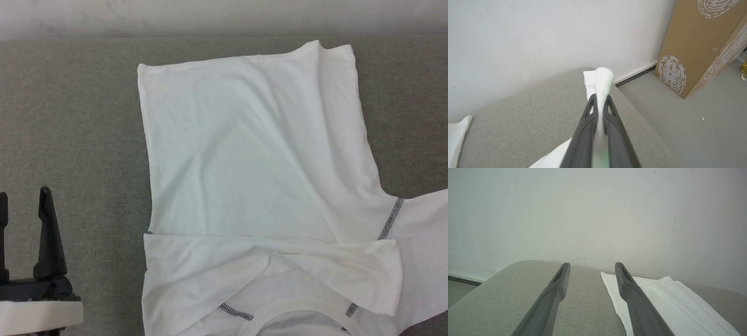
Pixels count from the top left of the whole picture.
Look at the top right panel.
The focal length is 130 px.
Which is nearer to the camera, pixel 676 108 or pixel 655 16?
pixel 655 16

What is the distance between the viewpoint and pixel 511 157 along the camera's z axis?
27.3cm

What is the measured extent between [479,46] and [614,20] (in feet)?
1.501

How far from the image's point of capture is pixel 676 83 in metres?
0.685

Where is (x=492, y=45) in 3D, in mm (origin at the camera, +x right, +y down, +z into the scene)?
(-309, -113, 373)

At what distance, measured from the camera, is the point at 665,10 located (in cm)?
59.3

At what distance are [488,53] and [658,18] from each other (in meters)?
0.707

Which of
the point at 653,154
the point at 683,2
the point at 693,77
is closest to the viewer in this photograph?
the point at 653,154

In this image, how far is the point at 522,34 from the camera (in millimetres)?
392

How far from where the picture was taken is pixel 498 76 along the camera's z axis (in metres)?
0.443

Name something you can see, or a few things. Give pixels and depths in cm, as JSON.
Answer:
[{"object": "tall cardboard box", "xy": [705, 32], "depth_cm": 46.6}]

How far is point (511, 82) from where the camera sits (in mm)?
479

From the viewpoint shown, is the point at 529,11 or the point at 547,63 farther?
the point at 547,63

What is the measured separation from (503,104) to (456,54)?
0.604 feet

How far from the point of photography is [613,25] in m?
0.519

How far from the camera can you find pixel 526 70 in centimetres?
47.5

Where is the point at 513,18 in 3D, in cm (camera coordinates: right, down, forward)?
(-23.6, -18.4, 35.3)

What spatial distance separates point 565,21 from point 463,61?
0.323 m
